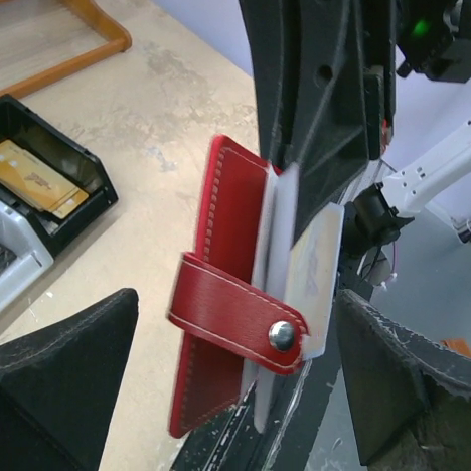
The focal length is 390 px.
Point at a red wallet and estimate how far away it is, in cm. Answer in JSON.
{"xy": [225, 317], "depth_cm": 13.2}
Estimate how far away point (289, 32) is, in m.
0.179
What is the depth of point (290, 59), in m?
0.182
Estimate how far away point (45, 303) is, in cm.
45.6
